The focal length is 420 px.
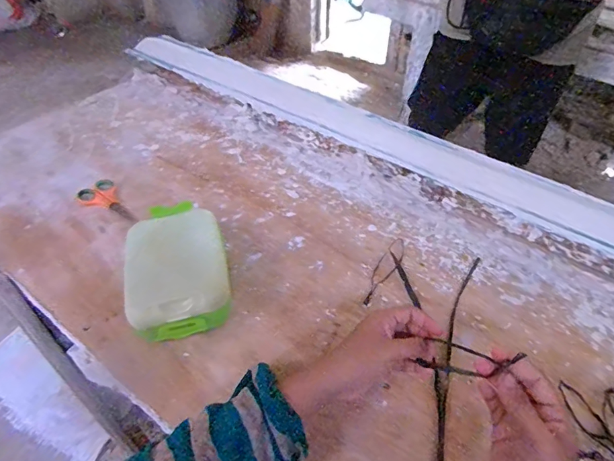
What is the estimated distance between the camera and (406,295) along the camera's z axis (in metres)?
0.544

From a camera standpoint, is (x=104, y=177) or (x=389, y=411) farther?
(x=104, y=177)

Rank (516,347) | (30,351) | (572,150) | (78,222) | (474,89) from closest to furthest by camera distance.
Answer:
1. (516,347)
2. (78,222)
3. (474,89)
4. (30,351)
5. (572,150)

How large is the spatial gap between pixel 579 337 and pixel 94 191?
702mm

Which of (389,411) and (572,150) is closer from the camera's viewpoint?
(389,411)

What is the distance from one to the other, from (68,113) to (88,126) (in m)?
0.058

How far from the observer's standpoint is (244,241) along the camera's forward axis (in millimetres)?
604

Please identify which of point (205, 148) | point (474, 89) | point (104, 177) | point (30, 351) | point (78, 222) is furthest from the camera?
point (30, 351)

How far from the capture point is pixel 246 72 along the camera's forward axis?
84.9cm

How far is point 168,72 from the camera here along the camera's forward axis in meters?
0.924

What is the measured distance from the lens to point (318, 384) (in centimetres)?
41.1

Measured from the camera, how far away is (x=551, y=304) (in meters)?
0.539

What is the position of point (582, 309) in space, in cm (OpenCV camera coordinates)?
(34.6, 9.9, 53.4)

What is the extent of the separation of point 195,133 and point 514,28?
2.595 ft

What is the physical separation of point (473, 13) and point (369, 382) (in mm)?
949

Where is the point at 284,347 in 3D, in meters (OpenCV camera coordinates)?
(-0.026, 0.135, 0.488)

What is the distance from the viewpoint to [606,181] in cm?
203.4

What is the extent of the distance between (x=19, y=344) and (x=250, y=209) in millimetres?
1205

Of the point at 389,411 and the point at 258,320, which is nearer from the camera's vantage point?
the point at 389,411

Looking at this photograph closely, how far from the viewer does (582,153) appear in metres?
2.055

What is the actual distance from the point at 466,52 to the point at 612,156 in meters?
1.383

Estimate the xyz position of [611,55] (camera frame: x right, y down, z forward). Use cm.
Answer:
(79.6, -45.7, 110.8)

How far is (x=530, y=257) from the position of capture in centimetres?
58.9
